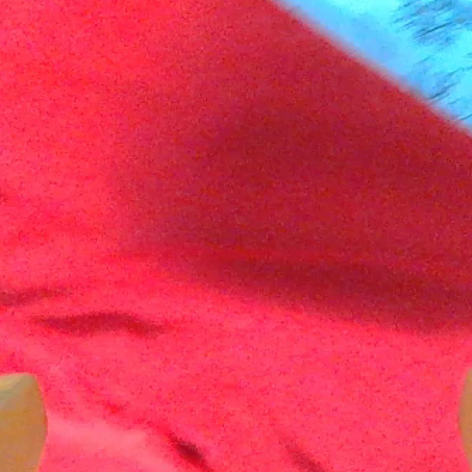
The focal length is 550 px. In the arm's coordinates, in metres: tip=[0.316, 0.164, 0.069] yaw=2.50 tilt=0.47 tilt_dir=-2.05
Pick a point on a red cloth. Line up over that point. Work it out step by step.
Red cloth: pixel (82, 166)
Where the gripper would land: (265, 324)
Gap right in the picture ≈ -0.050 m
Gap up in the picture ≈ 0.043 m
Picture right, in the arm's axes = (cos(yaw), sin(yaw)) = (cos(2.50), sin(2.50)) = (-0.801, 0.598)
Picture up, in the arm's axes = (-sin(yaw), cos(yaw)) = (-0.598, -0.801)
Move = gap right * picture right + gap up * picture up = -0.050 * (-0.801, 0.598) + 0.043 * (-0.598, -0.801) = (0.014, -0.064) m
Target = tip + move = (0.316, 0.164) + (0.014, -0.064) = (0.330, 0.100) m
Distance to move = sqrt(0.014^2 + (-0.064)^2) = 0.066 m
Lined up before moving (within 0.02 m)? 0.066 >= 0.02, so no
